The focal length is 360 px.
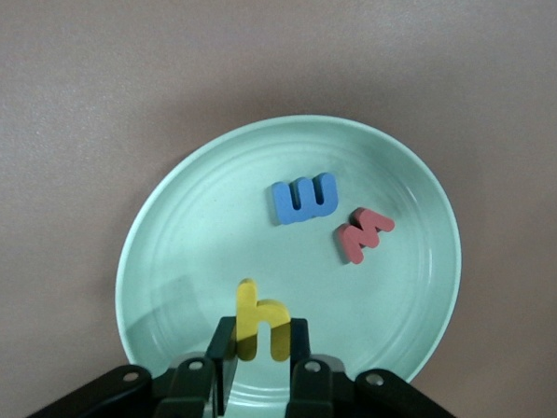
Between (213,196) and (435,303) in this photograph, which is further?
(435,303)

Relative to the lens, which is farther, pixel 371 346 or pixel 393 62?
pixel 371 346

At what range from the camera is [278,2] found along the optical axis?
19.1 centimetres

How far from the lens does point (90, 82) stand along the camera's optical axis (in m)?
0.183

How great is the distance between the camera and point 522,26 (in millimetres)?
222

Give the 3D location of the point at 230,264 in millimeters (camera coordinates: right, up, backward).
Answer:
(-28, -33, -216)

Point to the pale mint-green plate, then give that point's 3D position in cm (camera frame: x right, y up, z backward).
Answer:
(170, 246), at (-6.1, -2.1, -20.4)

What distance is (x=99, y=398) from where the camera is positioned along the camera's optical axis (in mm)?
98

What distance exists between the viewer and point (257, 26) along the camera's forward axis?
0.630ft

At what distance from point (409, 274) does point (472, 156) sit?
0.089m

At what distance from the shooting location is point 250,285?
0.152 meters

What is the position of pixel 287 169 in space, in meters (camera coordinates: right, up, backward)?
(0.005, 0.023, -0.208)

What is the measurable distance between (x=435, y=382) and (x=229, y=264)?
0.625 ft

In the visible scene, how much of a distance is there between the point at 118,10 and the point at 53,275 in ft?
0.470

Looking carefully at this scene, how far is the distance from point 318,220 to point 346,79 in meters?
0.084

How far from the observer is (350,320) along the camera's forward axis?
9.49 inches

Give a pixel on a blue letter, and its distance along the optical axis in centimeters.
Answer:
[303,198], 20.6 centimeters

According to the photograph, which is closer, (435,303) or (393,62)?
(393,62)

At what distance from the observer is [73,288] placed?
0.667 ft
